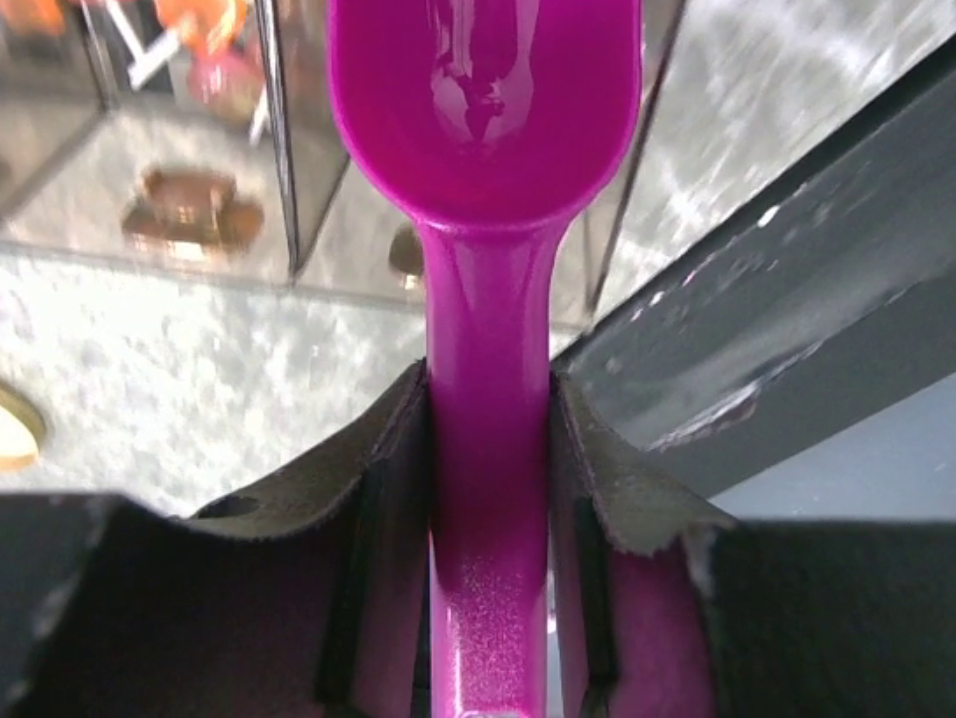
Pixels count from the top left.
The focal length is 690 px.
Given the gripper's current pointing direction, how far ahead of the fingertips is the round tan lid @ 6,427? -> 9.0 cm.
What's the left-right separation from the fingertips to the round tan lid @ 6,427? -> 26.6 cm left.
